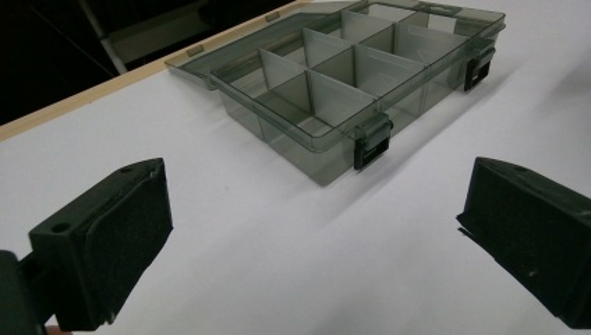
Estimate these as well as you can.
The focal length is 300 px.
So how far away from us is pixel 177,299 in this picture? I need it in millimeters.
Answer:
153
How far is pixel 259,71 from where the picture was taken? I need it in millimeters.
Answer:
266
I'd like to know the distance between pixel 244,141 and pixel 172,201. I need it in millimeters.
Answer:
69
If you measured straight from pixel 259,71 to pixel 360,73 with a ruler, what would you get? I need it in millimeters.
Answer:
87
